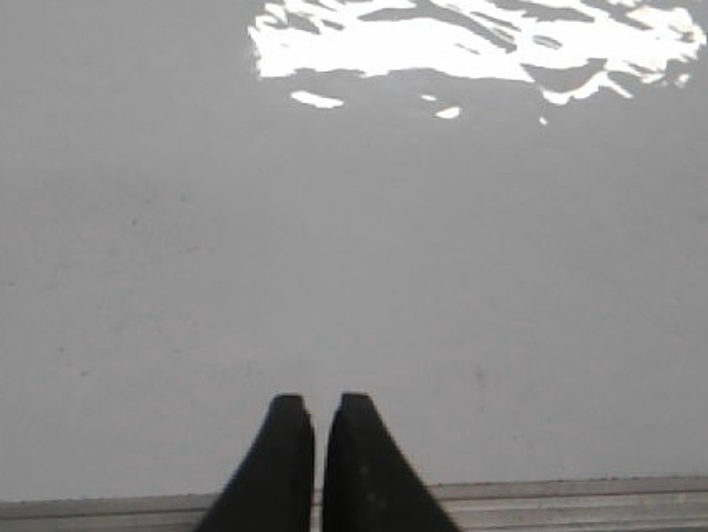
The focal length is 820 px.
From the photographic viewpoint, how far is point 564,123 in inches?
6.95

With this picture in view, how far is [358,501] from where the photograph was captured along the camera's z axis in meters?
0.086

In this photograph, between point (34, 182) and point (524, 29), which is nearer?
point (34, 182)

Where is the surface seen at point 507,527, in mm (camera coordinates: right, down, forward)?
(29, 49, 158)

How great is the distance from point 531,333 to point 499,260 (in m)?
0.016

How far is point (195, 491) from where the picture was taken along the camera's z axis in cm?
15.4

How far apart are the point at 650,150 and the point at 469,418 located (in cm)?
7.0

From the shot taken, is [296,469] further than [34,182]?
No

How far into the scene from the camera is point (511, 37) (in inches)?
7.04

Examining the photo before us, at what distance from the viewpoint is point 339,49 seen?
17.3 cm

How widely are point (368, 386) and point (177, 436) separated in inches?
1.48

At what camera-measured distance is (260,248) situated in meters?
0.163

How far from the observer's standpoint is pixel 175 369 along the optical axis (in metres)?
0.157

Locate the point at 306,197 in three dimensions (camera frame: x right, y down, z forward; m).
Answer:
(-0.010, -0.014, 0.166)

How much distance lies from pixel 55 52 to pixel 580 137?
0.111 meters

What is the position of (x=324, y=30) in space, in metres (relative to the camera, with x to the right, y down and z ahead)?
(-0.006, -0.050, 0.173)

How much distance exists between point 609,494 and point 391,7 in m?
0.109

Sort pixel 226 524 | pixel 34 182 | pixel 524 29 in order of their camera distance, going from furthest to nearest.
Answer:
pixel 524 29, pixel 34 182, pixel 226 524

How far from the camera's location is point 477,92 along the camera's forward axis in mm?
175

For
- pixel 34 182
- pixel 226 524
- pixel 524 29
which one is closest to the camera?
pixel 226 524

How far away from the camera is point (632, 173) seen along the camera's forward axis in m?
0.177
